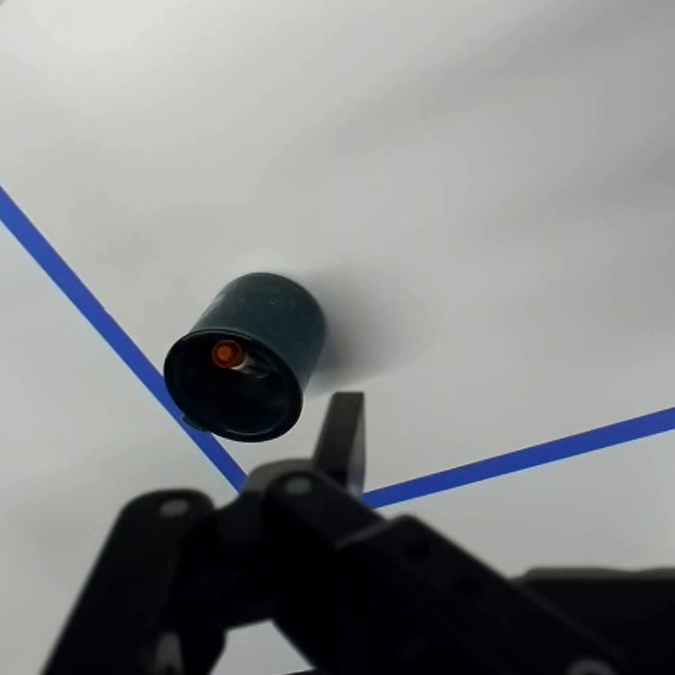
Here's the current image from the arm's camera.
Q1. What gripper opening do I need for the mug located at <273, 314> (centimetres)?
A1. 9.2 cm

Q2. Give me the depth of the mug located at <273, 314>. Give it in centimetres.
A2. 50.7 cm

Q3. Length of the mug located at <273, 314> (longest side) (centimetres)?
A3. 13.2 cm

